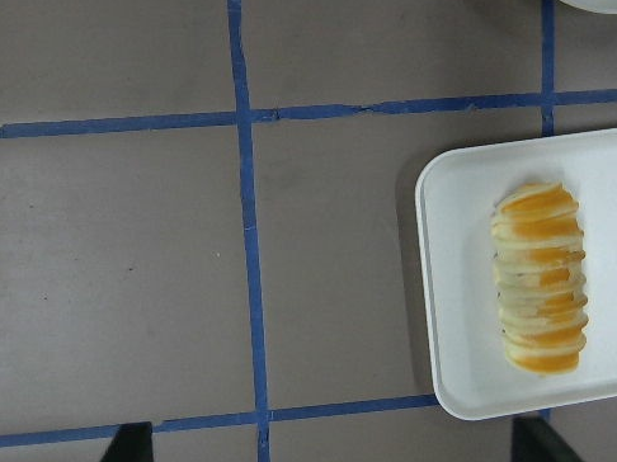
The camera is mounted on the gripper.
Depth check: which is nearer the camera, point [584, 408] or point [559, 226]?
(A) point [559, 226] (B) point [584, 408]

A

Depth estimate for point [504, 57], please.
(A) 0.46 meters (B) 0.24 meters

A

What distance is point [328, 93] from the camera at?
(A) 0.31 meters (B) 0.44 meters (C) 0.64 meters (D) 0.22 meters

B

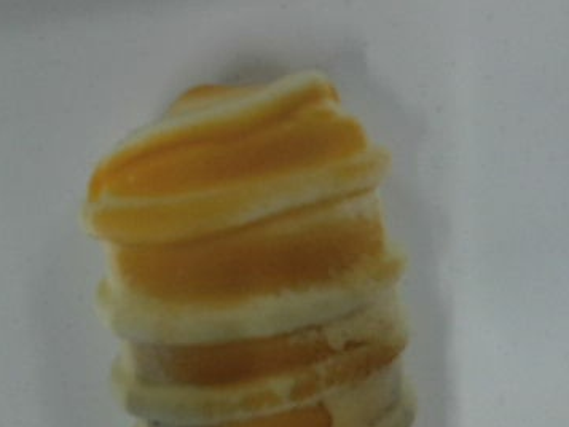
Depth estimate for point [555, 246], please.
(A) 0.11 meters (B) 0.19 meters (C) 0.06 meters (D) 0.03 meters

B

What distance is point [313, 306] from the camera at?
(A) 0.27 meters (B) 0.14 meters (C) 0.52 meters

B

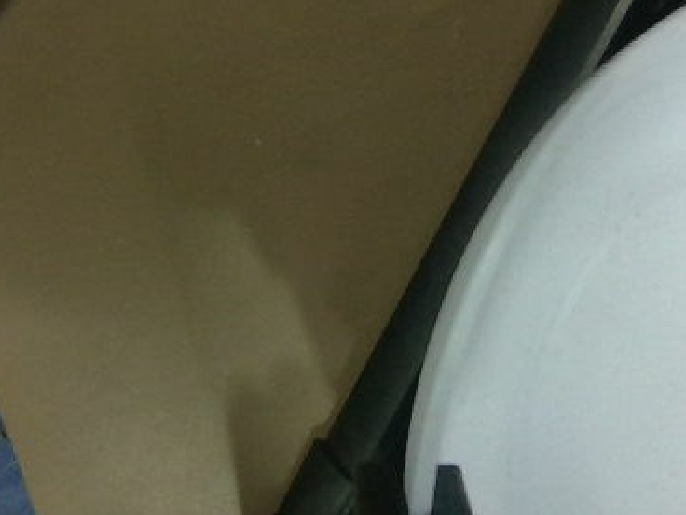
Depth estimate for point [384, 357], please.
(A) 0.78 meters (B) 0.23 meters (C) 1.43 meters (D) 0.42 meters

B

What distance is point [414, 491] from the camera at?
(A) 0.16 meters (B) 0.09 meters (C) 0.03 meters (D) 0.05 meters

A

